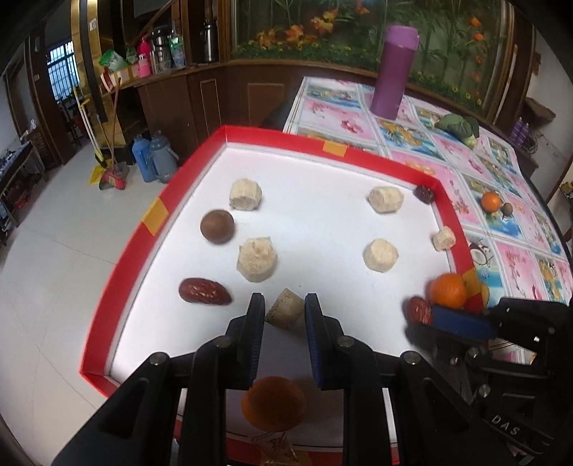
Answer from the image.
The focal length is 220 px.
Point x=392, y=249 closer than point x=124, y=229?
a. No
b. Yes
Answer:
b.
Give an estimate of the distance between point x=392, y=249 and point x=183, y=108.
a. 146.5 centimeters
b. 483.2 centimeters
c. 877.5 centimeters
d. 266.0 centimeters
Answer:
a.
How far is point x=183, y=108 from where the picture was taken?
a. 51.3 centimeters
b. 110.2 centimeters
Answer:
b.
